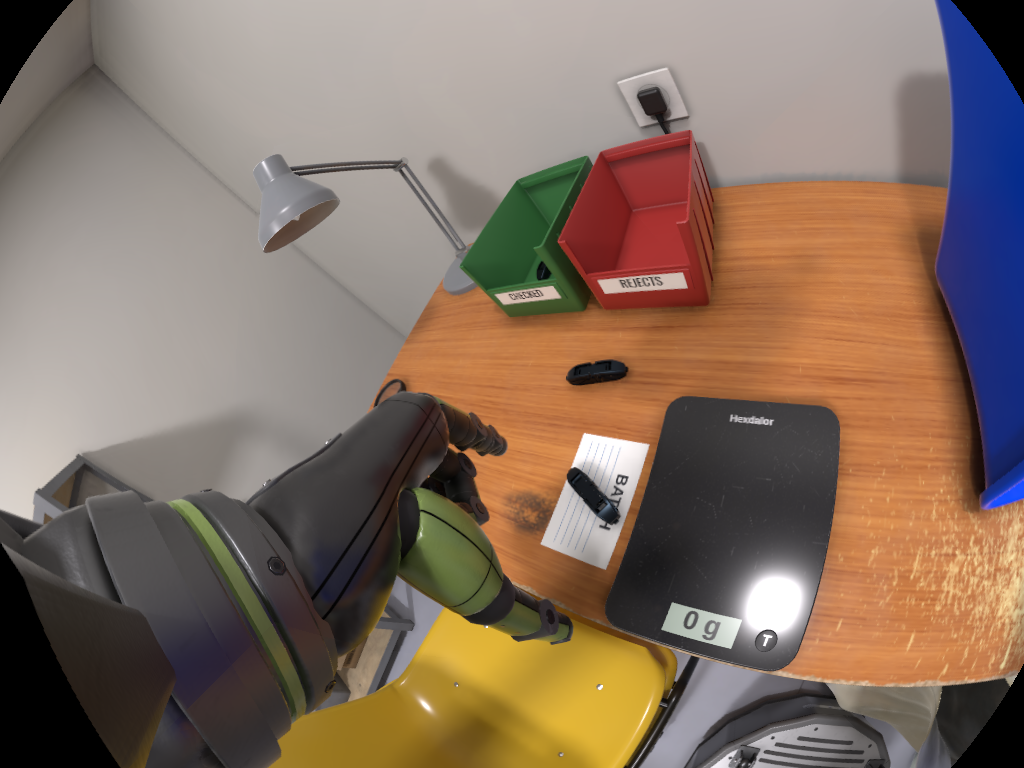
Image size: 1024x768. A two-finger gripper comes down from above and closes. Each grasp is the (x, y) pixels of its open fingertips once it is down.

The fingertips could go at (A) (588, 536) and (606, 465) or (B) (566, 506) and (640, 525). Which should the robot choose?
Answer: A

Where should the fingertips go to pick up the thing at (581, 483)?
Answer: [[579, 510], [608, 482]]

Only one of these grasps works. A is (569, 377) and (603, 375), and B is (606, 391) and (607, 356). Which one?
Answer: B

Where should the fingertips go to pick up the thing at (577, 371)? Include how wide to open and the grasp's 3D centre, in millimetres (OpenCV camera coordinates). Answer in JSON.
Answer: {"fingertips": [[586, 357], [613, 394]], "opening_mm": 70, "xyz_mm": [101, -11, 397]}

